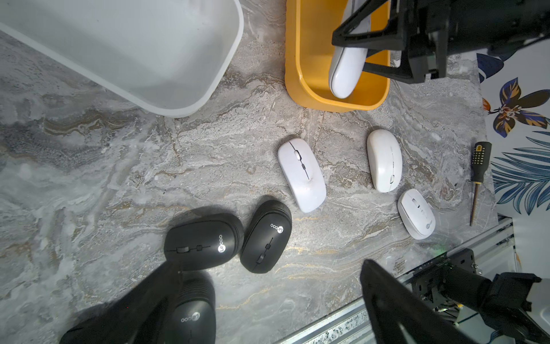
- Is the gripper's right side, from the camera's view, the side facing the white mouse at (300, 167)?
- Yes
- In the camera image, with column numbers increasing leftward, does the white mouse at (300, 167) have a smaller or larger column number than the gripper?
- Smaller
